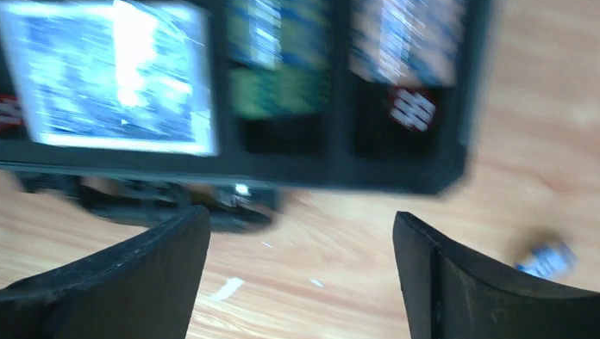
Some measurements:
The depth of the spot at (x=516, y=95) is 19.9 cm.
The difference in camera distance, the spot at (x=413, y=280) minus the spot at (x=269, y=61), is -3.0 cm.
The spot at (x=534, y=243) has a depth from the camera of 23.0 cm.
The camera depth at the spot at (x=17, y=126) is 20.5 cm.
